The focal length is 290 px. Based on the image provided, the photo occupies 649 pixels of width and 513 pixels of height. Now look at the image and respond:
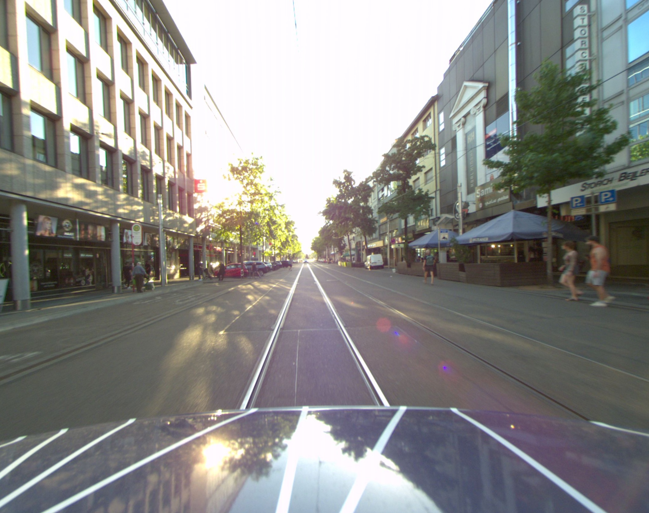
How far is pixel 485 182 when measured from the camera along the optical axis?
71.5 feet

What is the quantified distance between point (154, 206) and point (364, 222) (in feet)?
88.8

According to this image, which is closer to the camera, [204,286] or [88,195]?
[88,195]

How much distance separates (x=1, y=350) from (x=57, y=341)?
0.90 m

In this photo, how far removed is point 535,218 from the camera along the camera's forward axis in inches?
551

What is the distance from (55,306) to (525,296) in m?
18.0

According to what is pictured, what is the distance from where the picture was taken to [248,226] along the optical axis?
958 inches

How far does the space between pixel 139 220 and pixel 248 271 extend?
43.4ft

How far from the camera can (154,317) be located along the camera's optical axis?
908cm

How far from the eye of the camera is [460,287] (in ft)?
46.6

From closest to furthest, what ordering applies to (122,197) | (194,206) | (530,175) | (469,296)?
(530,175) < (469,296) < (122,197) < (194,206)

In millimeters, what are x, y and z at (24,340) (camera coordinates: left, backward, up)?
(7181, -6373, -1994)

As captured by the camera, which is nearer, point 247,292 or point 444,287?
point 444,287

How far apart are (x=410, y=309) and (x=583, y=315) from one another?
13.3 ft

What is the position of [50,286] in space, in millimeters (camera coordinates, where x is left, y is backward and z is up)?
(14034, -13805, -1517)

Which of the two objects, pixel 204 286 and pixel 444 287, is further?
pixel 204 286

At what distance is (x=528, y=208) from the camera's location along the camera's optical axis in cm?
1458

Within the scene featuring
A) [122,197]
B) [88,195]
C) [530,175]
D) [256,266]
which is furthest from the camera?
[256,266]

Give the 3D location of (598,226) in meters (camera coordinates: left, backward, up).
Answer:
(-12.33, -13.99, 1.33)

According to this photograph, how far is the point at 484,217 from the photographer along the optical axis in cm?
1793

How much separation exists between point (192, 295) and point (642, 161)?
20.3 m

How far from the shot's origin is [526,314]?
7802 millimetres

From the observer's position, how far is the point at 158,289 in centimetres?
1666
